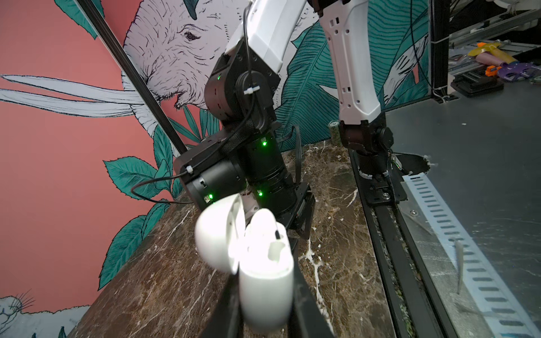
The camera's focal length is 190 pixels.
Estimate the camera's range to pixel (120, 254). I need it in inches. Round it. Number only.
25
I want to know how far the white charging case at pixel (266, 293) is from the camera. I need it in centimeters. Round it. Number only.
6
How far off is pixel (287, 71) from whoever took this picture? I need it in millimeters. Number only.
680
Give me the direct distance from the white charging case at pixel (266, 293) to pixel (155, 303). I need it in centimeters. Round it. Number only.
51
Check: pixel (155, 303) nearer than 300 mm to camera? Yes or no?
No.
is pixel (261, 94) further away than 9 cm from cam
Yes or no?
Yes.
